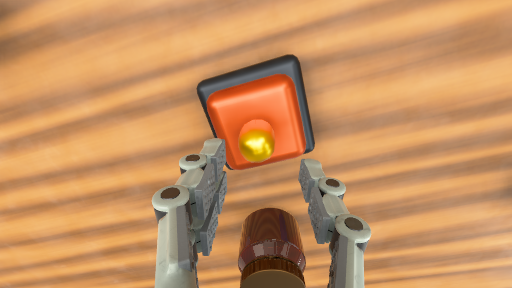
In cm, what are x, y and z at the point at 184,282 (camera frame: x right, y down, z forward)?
(-2.1, 4.1, 6.1)

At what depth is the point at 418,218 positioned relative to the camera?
0.294 m

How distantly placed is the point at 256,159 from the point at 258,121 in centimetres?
3.3

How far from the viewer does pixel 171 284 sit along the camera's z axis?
6.0 cm

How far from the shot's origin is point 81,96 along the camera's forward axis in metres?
0.238

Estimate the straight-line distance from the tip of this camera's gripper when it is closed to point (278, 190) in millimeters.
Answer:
146

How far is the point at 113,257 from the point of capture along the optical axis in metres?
0.347

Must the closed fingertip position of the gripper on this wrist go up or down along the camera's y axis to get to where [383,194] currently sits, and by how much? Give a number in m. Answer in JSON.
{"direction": "down", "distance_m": 0.047}

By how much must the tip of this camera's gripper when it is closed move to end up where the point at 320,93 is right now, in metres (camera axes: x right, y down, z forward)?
(0.066, -0.076, 0.084)

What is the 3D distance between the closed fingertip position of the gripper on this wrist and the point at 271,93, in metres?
0.074

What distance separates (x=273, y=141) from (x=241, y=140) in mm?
24

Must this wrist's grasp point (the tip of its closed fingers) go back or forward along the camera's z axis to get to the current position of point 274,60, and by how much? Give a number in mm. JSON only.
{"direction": "forward", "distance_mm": 56}

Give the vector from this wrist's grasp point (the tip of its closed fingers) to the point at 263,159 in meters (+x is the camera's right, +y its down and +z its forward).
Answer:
(0.001, -0.009, 0.016)

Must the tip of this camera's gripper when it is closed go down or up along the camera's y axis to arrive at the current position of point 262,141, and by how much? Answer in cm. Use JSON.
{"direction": "up", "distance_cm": 2.3}

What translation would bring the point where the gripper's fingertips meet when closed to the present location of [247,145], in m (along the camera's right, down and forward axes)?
(-0.011, -0.020, 0.010)

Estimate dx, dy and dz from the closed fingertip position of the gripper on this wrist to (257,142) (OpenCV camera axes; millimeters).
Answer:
(-4, -22, 8)

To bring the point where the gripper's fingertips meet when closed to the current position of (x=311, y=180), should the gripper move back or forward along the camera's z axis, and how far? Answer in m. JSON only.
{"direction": "back", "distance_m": 0.020}

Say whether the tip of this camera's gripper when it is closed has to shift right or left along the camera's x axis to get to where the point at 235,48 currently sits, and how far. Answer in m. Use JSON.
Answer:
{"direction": "left", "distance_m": 0.026}

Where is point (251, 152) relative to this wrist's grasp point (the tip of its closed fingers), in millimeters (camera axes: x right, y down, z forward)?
(-8, -14, 10)

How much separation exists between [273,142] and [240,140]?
2.5cm
